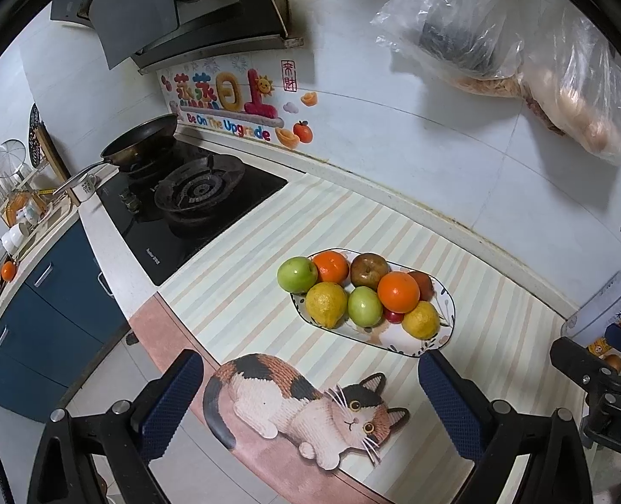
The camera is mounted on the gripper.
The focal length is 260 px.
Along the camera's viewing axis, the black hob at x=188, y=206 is 23.1 in out.
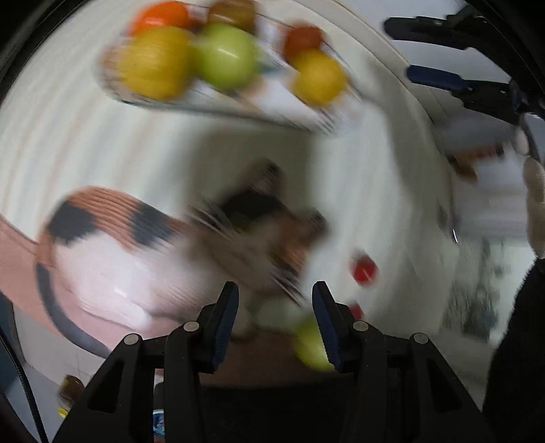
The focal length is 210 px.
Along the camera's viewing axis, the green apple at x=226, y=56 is 4.2 in out.
